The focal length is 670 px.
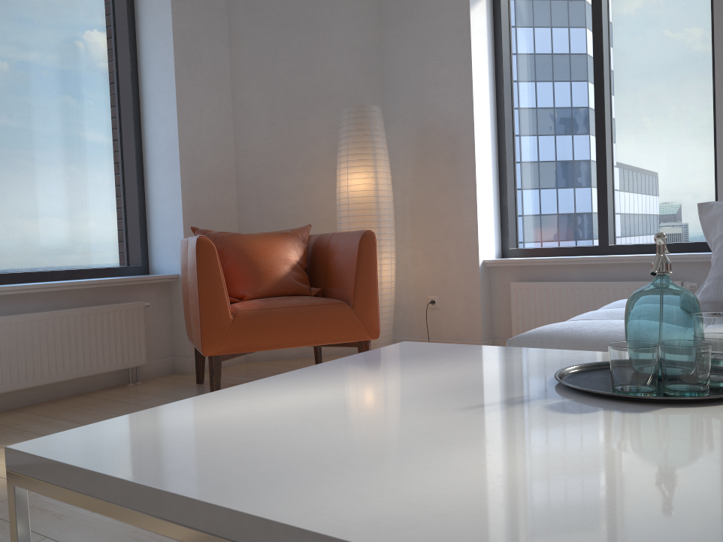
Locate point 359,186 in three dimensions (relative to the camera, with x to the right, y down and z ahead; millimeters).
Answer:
(-11, -497, 3903)

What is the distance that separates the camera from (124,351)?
3.64 m

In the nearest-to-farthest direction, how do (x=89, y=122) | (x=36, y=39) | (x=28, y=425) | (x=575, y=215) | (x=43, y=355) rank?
1. (x=28, y=425)
2. (x=43, y=355)
3. (x=36, y=39)
4. (x=89, y=122)
5. (x=575, y=215)

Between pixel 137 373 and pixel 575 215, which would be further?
pixel 575 215

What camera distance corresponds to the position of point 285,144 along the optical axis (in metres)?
4.34

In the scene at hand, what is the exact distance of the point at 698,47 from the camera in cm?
377

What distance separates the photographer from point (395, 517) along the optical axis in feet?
2.09

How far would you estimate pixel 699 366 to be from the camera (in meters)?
1.04

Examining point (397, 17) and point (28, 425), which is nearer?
point (28, 425)

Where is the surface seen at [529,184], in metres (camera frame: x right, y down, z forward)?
(1.10, -0.56, 4.37)

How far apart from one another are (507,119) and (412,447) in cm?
380

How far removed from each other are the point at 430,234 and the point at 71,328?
2.19 m

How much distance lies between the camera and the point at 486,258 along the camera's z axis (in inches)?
165

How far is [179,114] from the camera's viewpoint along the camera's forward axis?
393 cm

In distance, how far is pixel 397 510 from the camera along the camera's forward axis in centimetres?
66

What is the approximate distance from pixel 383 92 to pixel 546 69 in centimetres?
105

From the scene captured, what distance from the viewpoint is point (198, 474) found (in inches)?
30.9

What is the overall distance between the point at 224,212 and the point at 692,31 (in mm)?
2927

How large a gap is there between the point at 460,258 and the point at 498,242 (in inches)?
13.3

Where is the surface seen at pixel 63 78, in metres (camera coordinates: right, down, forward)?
(-1.72, -1.11, 3.82)

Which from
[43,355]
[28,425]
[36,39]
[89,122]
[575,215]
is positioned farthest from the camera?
[575,215]

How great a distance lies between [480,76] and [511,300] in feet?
4.59

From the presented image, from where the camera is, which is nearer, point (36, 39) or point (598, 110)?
point (36, 39)
